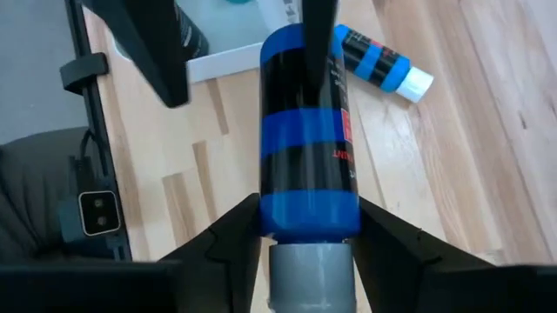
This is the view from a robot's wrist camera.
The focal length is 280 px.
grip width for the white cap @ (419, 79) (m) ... 0.022
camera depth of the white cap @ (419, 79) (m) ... 0.245
